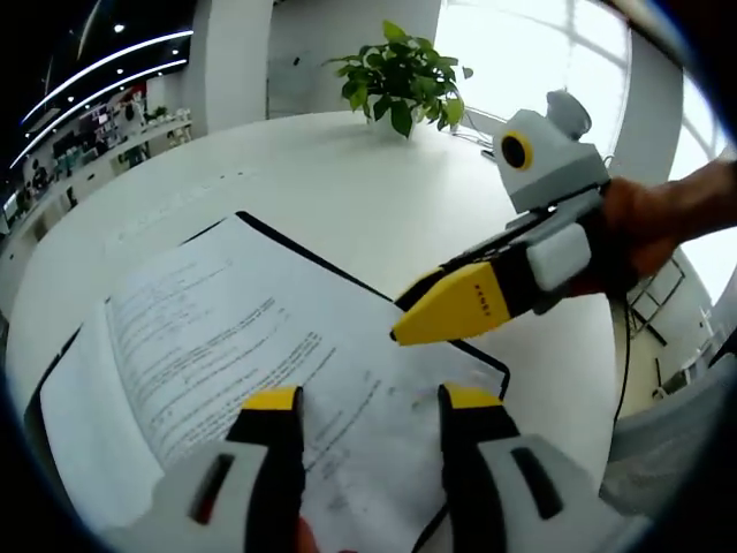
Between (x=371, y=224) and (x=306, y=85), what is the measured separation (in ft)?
9.964

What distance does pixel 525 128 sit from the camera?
0.105 meters

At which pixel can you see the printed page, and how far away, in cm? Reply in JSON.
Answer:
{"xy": [232, 334], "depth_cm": 13.8}

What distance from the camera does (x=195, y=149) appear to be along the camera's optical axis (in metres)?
0.501

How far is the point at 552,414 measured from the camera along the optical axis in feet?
0.403

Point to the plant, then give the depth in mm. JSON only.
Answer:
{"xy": [397, 75], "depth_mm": 461}

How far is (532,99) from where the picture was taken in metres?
1.285

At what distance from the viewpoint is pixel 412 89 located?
425 millimetres

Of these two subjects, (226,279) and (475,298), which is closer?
(475,298)

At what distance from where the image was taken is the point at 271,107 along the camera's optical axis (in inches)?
100.30

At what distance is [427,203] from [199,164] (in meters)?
0.483

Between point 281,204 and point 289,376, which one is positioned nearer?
point 289,376

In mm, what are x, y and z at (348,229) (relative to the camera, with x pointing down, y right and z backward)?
(-49, -24, -249)

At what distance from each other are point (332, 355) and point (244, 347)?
0.185 feet

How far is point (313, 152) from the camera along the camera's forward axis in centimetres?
44.1

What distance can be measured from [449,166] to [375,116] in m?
0.240

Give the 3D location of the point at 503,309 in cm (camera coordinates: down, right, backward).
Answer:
(1.3, 5.3, -8.7)

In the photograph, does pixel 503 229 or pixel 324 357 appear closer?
pixel 324 357

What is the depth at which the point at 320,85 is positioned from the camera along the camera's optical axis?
211.7cm
